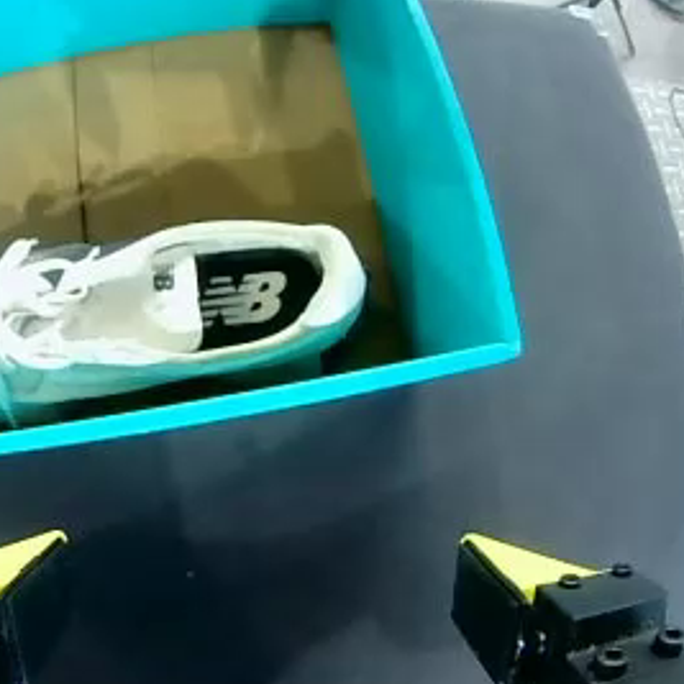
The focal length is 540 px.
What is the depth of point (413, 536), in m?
0.356
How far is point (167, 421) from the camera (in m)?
0.221
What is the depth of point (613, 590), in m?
0.067
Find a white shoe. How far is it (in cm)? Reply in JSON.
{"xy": [139, 316], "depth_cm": 26.1}
